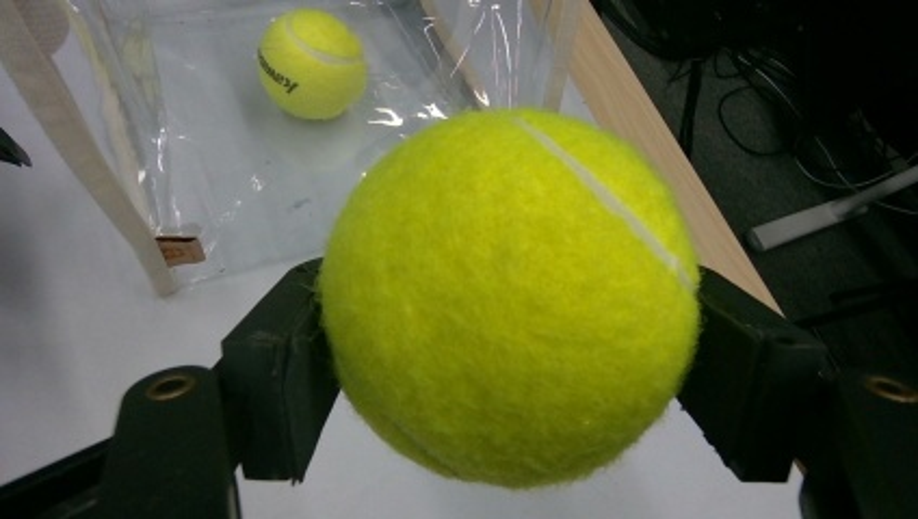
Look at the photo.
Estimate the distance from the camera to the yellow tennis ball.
Estimated at 6.2 cm.
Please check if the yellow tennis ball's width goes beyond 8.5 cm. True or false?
False.
